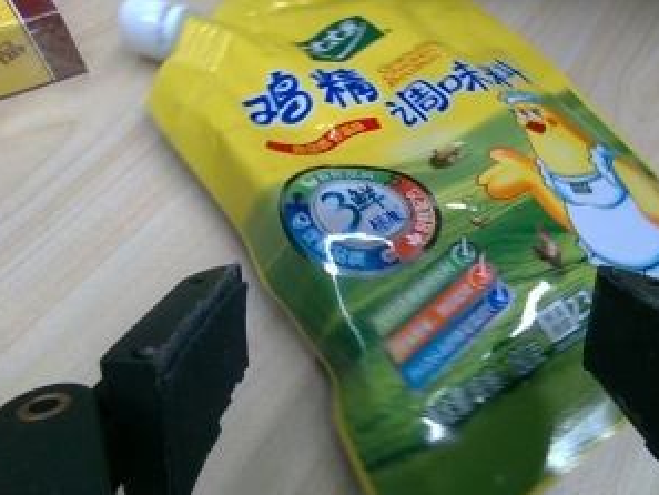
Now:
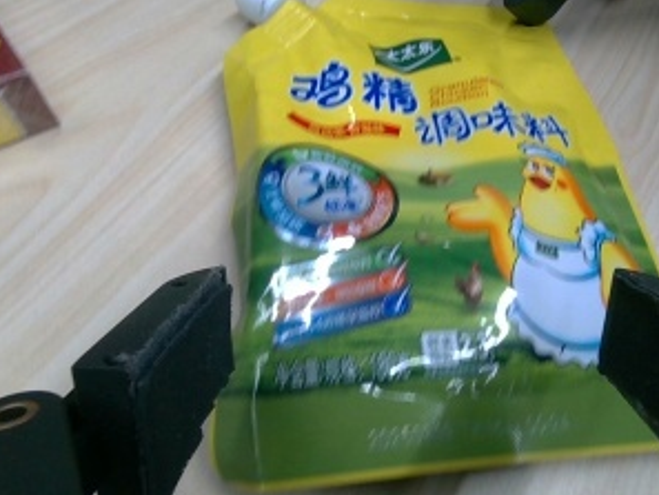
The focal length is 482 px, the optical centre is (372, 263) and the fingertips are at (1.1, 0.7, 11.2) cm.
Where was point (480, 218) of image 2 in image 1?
[514, 181]
